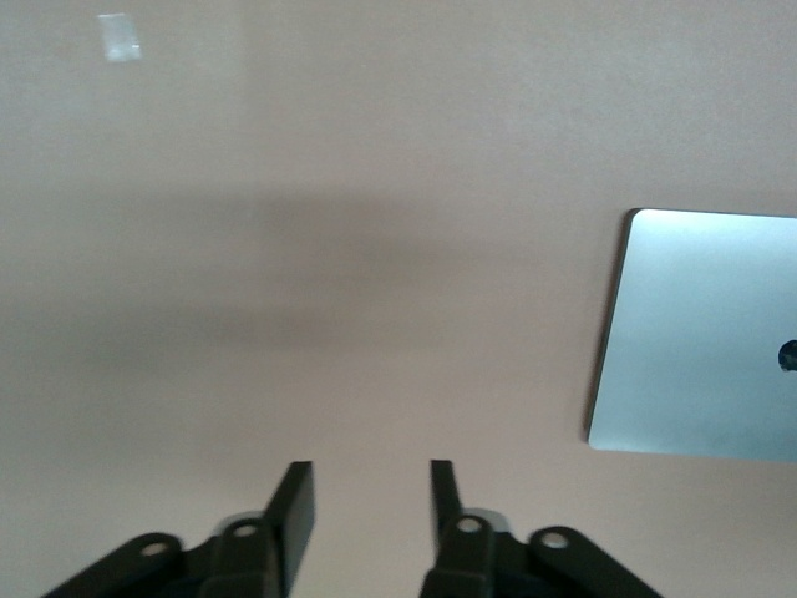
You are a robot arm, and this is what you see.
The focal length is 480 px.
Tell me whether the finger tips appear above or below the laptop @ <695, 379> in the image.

Below.

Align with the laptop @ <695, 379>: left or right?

Right.

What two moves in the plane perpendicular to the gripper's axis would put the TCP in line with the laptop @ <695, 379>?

Right 10.1 inches / down 0.8 inches.

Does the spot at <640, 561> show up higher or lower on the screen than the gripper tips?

Lower.

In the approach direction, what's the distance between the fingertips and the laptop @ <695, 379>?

9.4 inches.

